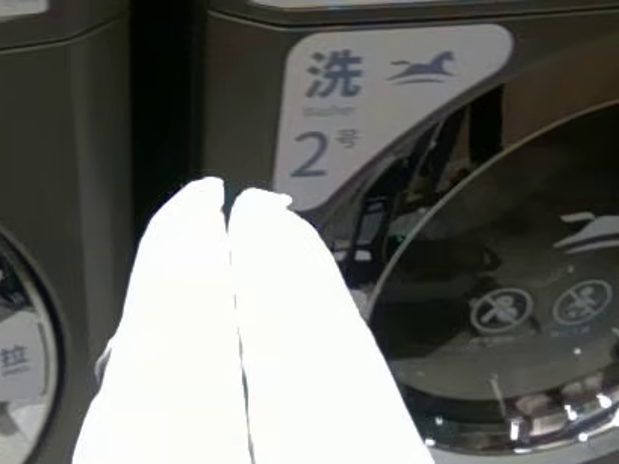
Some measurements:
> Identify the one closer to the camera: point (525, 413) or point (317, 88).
point (317, 88)
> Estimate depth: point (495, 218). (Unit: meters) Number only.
0.837
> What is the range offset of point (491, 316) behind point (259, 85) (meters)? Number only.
0.243
